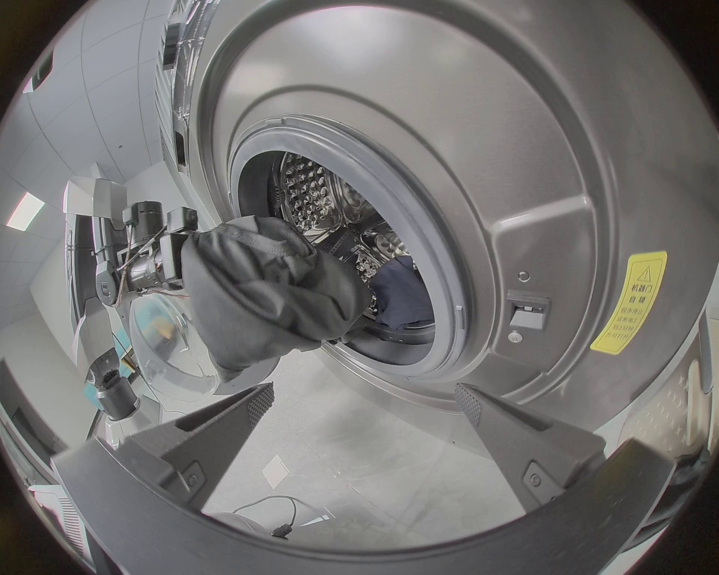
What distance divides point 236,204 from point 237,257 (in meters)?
0.102

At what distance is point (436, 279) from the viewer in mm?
104

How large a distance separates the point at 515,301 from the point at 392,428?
0.535 meters

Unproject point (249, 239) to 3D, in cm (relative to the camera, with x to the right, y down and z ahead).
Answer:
(-10.7, -4.6, 17.0)

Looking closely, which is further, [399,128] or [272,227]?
[272,227]

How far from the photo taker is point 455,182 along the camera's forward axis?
0.070m

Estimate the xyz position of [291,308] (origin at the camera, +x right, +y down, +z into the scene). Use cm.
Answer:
(-6.2, 2.0, 17.0)

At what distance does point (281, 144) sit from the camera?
0.343 feet

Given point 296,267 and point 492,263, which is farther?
point 296,267

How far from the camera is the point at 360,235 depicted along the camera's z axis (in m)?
0.578

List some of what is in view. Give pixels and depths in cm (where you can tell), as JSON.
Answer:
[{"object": "navy garment", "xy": [401, 295], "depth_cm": 31.3}, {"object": "yellow warning sticker", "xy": [629, 304]}]

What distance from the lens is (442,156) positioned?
0.216ft

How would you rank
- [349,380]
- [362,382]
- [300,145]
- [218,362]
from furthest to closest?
[349,380] > [362,382] > [218,362] > [300,145]

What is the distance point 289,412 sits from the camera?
61.7cm

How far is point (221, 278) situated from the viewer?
0.506 ft

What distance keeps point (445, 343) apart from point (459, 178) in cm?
11.2

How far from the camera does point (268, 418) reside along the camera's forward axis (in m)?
0.619

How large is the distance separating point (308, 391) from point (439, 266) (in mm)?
746
